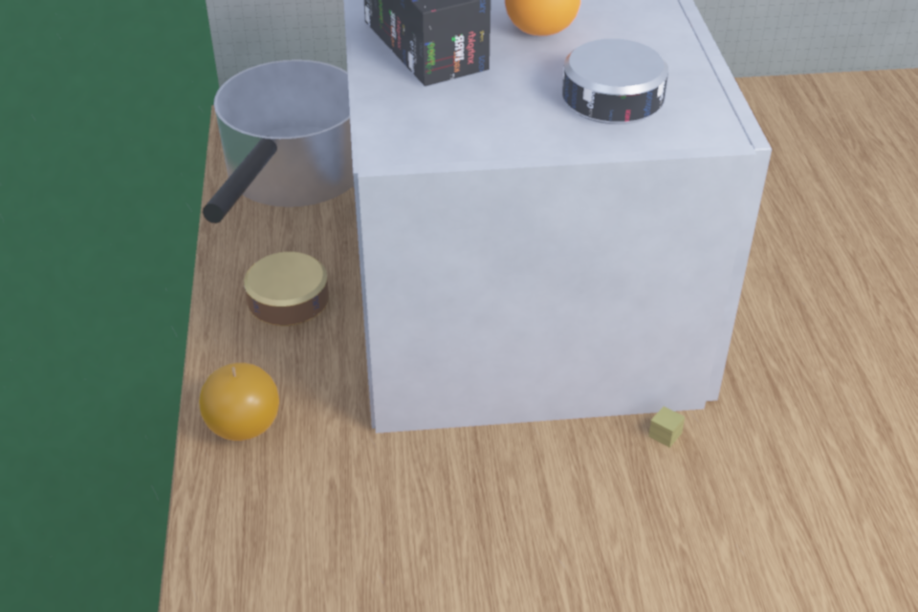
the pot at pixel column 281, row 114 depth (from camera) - 1442 mm
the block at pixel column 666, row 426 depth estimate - 1057 mm
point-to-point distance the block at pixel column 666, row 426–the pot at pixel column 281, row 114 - 660 mm
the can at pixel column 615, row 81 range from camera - 925 mm
